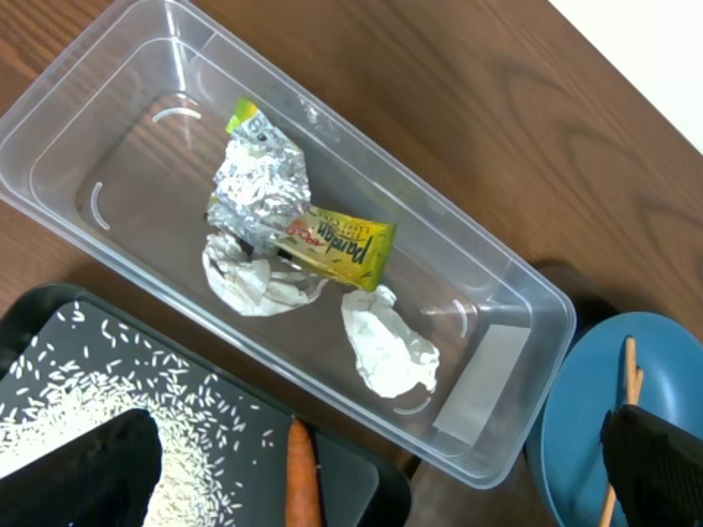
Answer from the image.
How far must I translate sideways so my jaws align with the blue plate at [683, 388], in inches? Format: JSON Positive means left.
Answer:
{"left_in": -10.8}
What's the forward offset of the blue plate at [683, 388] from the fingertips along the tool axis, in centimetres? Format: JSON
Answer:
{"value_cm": 26.3}
